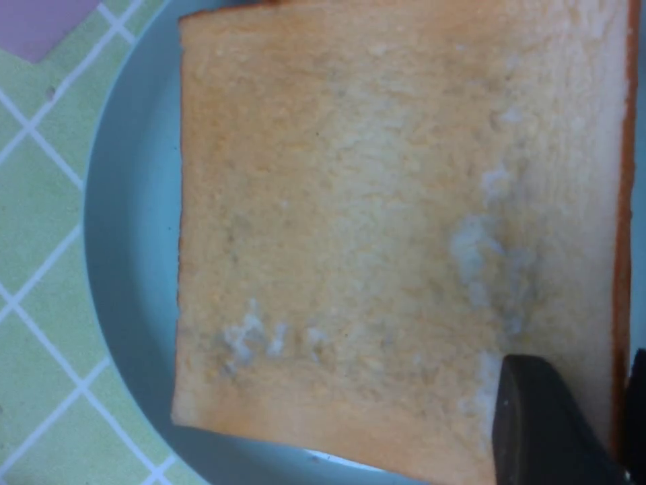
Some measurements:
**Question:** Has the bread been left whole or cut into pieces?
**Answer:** Left whole

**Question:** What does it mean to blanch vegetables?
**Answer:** Boil briefly, then chill quickly

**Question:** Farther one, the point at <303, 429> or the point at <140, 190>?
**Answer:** The point at <140, 190>

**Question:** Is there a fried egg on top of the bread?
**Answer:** No

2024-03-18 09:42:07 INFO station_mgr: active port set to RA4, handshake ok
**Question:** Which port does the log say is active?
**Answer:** RA4

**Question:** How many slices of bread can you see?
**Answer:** One

